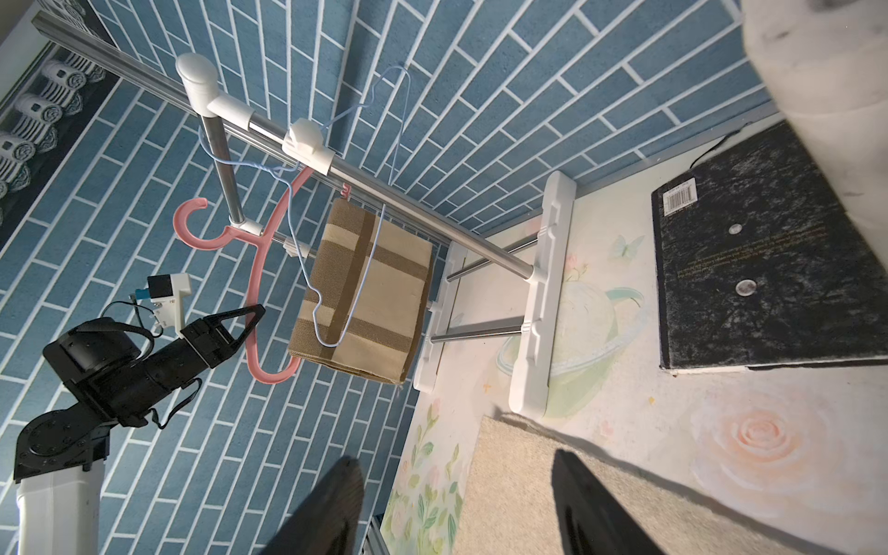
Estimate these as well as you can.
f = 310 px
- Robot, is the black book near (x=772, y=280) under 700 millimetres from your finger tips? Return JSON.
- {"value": true}
